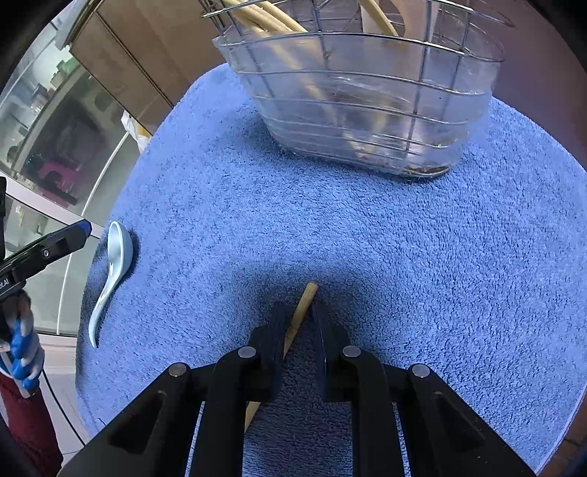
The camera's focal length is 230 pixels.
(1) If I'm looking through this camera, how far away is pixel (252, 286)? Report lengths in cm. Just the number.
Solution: 22.0
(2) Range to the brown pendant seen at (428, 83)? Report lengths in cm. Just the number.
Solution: Not in this picture.
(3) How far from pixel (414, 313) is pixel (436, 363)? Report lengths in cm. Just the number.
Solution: 5.6
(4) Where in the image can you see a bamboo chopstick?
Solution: (306, 297)
